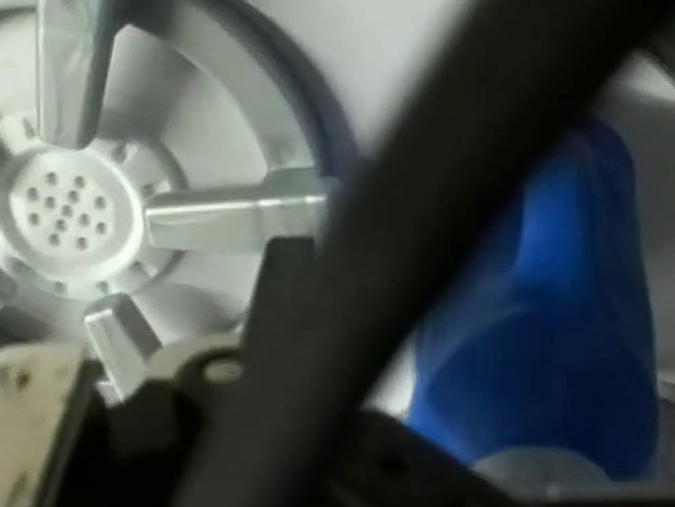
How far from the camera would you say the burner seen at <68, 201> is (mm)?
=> 251 millimeters.
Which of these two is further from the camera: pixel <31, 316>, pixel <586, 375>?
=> Pixel <31, 316>.
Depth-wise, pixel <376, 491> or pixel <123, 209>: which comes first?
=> Pixel <376, 491>.
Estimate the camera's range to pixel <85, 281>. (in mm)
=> 260 millimeters.
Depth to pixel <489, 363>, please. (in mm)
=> 159 millimeters.
